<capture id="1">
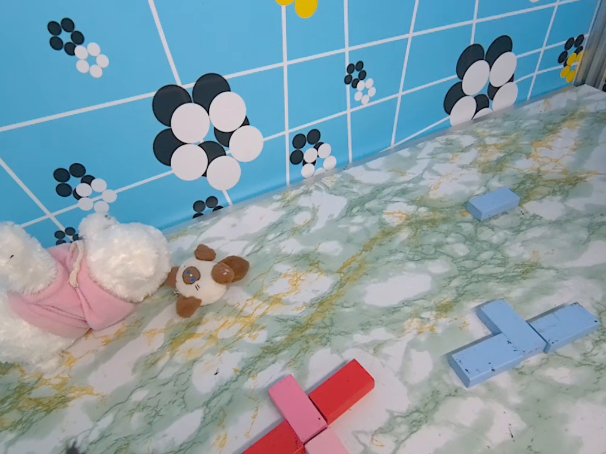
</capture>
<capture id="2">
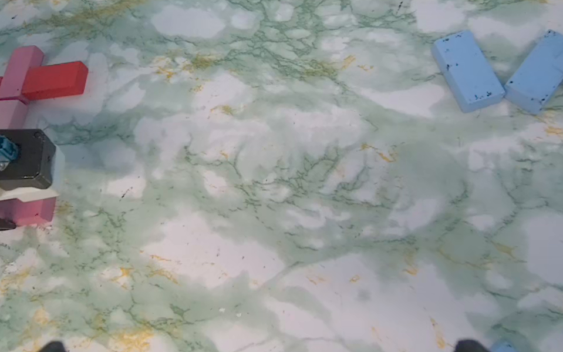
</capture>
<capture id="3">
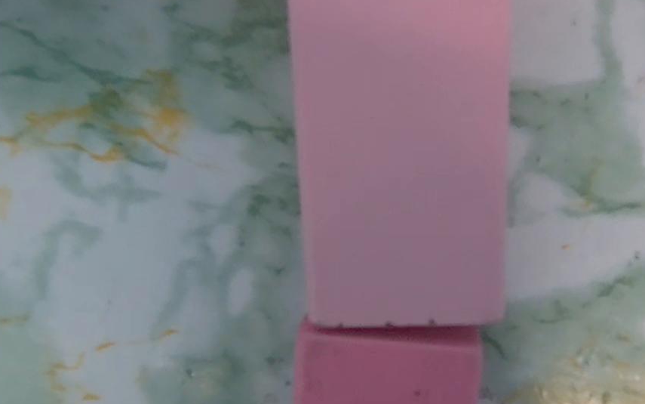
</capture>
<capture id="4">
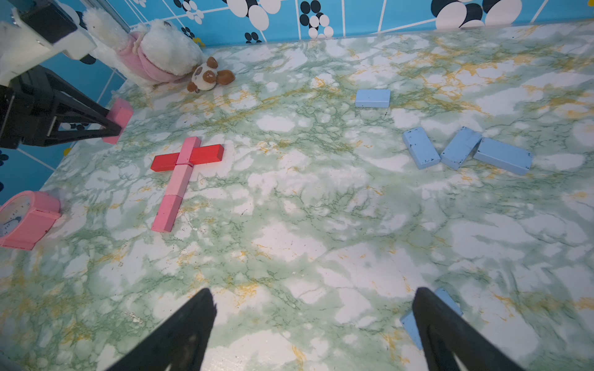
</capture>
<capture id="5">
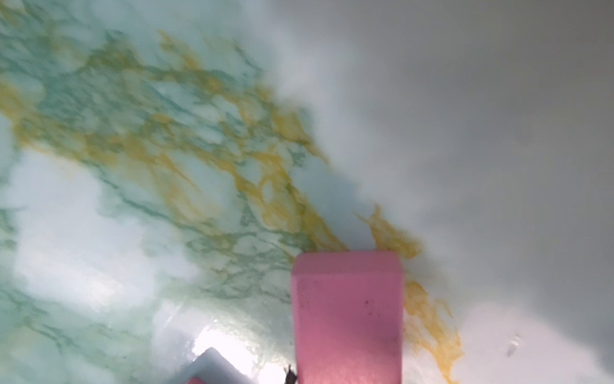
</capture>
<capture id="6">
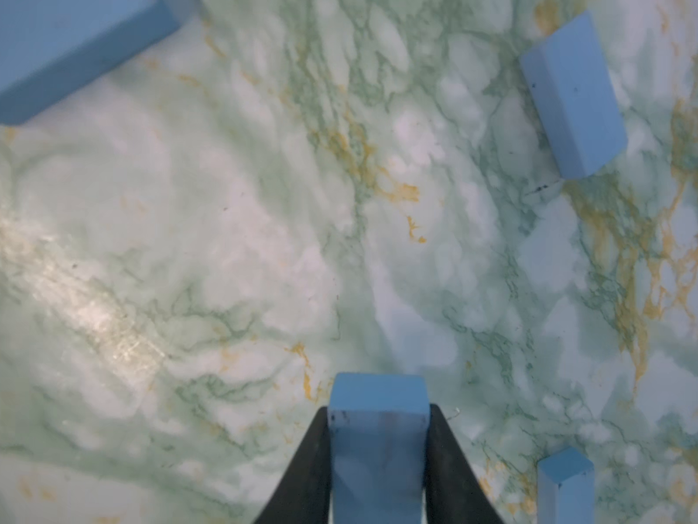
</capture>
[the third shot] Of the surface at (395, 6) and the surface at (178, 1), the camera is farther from the surface at (178, 1).
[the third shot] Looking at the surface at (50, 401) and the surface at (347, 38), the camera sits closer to the surface at (347, 38).
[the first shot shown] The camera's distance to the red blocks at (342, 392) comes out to 39.1cm.
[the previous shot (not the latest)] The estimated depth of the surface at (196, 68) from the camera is 8.9cm.
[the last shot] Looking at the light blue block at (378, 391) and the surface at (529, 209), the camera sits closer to the light blue block at (378, 391).
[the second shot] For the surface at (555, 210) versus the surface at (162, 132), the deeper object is the surface at (162, 132).
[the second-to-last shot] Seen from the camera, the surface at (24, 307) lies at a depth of 10.5cm.
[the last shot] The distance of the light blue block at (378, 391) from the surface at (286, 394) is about 6.3cm.
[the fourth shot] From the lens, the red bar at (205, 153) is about 40.2cm away.
